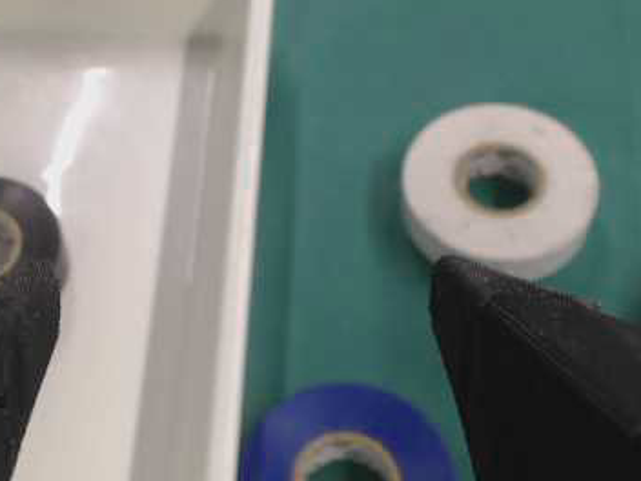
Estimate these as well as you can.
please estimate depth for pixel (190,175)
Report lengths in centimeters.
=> approximately 49.4 cm
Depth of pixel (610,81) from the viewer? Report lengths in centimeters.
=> approximately 52.3 cm
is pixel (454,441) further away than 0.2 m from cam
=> yes
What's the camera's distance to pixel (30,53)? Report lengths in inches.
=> approximately 20.9 in
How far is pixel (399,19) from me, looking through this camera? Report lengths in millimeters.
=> approximately 542 mm
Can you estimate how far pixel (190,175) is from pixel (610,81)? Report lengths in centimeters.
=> approximately 19.0 cm
